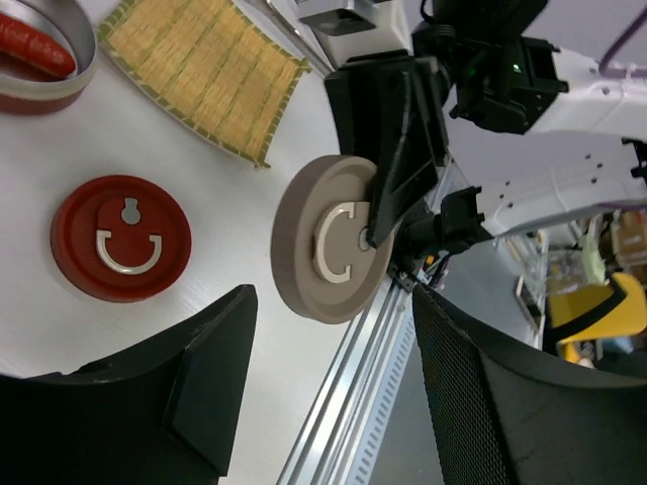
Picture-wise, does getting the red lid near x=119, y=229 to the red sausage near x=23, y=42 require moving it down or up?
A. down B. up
B.
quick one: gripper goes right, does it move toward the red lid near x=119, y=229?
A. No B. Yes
A.
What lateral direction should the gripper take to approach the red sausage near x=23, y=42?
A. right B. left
B.
